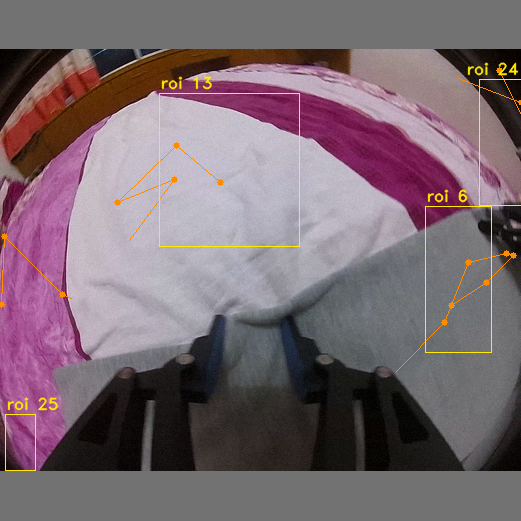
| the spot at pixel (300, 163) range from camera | 15 centimetres |
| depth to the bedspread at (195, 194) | 14 centimetres |
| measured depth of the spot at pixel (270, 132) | 18 centimetres |
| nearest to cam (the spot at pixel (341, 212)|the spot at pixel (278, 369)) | the spot at pixel (278, 369) |
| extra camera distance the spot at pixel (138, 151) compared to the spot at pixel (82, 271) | 8 centimetres |
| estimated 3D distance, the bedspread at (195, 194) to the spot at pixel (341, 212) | 11 centimetres |
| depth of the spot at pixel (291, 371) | 8 centimetres |
